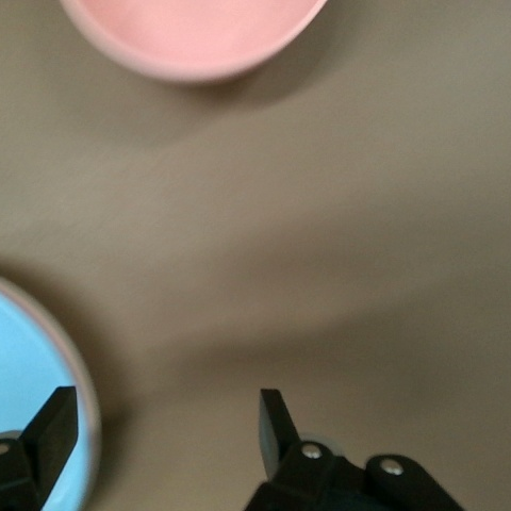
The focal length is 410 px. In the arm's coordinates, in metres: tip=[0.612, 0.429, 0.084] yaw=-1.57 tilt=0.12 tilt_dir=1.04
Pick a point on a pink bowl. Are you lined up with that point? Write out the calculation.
Pink bowl: at (168, 39)
Going straight down, the gripper lands at: (194, 347)
Offset right in the picture: about -0.009 m
Offset up in the picture: about 0.171 m
Picture right, in the arm's axes = (cos(yaw), sin(yaw)) = (cos(-1.57), sin(-1.57)) = (0.001, -1.000)
Picture up, in the arm's axes = (-sin(yaw), cos(yaw)) = (1.000, 0.001)
Move = offset right * picture right + offset up * picture up = -0.009 * (0.001, -1.000) + 0.171 * (1.000, 0.001) = (0.171, 0.009) m
Goal = tip + move = (0.612, 0.429) + (0.171, 0.009) = (0.783, 0.438) m
Distance to move = sqrt(0.171^2 + 0.009^2) = 0.171 m
Lined up (within 0.02 m)? 0.171 >= 0.02, so no
